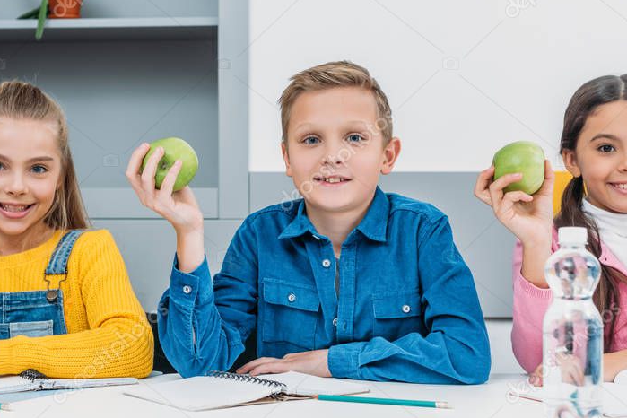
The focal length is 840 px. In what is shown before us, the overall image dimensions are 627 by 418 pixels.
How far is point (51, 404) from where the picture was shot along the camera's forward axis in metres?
1.08

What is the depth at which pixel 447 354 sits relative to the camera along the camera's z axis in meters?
1.36

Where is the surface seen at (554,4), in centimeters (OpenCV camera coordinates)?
(64, -55, 226)

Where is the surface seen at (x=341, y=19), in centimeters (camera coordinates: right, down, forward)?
(8, -51, 228)

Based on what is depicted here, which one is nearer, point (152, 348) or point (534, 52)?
point (152, 348)

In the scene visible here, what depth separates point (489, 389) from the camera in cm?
126

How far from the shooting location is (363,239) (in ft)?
5.29

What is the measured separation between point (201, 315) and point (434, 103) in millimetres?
1100

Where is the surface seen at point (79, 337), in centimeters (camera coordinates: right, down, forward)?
(-40, 22, 142)

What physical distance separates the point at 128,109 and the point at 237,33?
47cm

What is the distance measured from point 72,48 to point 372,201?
130 cm

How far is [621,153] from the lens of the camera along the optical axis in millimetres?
1684

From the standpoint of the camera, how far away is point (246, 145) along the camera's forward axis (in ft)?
7.44

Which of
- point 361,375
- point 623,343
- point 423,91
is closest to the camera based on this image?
point 361,375

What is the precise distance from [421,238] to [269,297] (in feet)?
1.02

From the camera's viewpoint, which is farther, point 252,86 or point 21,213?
point 252,86

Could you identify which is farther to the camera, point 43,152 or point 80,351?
point 43,152

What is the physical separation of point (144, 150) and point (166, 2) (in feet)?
4.19

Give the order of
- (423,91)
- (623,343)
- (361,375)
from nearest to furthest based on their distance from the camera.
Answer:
(361,375)
(623,343)
(423,91)

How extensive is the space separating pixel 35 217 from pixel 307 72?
2.03 feet

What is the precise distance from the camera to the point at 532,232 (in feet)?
4.57

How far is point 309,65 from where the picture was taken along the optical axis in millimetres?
2274

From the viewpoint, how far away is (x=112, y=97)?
8.27 ft
